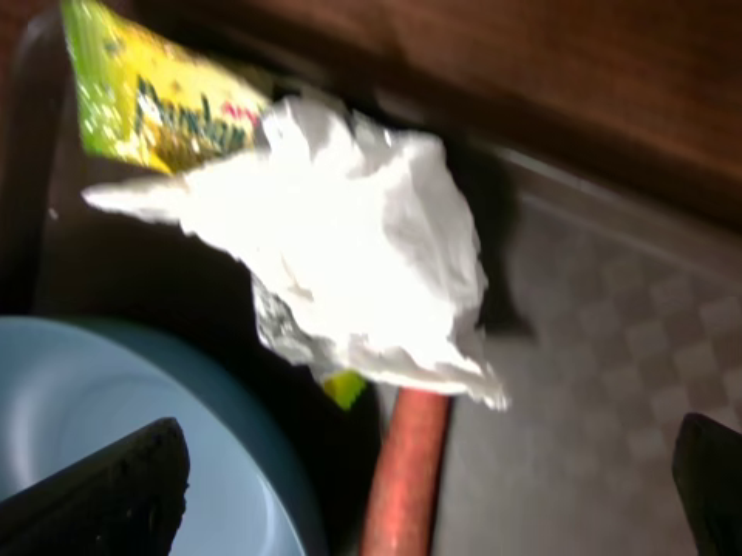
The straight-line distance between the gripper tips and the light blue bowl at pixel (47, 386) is 205 mm.
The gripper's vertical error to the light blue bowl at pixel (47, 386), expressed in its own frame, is 64 mm down.
